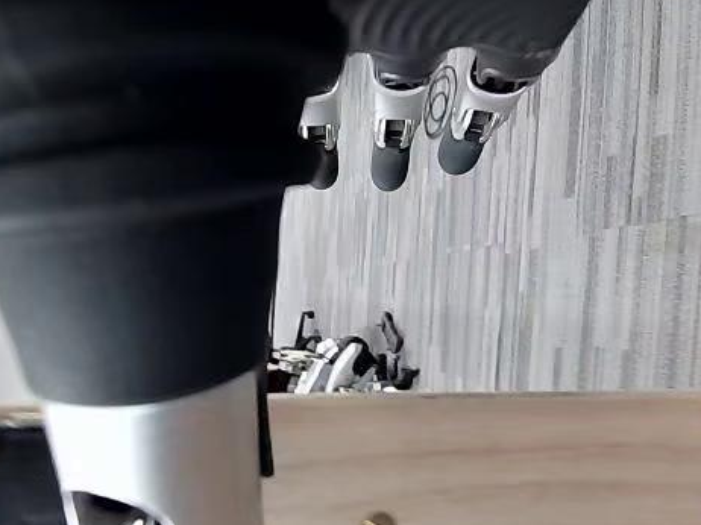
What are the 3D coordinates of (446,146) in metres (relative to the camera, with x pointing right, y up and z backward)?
(0.035, 0.042, -0.174)

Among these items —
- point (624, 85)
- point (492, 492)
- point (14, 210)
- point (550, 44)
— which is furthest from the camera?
point (624, 85)

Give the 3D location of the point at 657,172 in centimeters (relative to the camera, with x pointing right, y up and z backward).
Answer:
(53.4, 15.5, -85.6)

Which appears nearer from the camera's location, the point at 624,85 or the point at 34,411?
the point at 34,411

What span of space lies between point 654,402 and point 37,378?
17.4cm

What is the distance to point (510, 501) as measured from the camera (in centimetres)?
13.3

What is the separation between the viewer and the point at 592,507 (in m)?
0.139

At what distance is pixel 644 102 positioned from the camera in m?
0.887

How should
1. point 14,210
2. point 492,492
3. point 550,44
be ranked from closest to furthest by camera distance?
point 14,210, point 550,44, point 492,492

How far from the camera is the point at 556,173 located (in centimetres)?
97.0

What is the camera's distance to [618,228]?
894mm

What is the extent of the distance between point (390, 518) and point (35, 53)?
0.128 meters

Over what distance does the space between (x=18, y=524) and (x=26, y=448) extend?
0.018 m

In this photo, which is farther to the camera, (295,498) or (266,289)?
(295,498)

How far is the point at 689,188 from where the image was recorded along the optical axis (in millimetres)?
810

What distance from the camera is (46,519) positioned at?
9.9 centimetres

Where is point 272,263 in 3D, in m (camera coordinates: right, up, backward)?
(-0.010, 0.000, -0.058)

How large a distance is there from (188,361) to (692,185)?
3.159ft

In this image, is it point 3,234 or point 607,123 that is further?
point 607,123

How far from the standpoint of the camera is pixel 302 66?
55 mm

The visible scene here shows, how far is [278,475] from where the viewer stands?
118 millimetres
